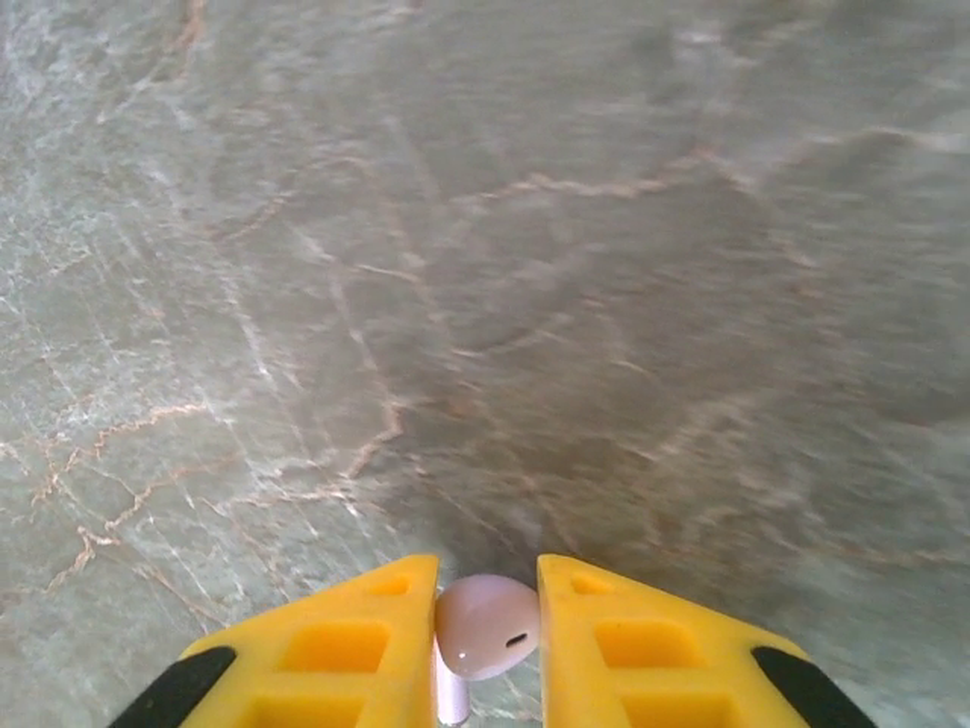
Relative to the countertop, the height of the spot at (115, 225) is 0 mm.
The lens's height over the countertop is 72 mm.
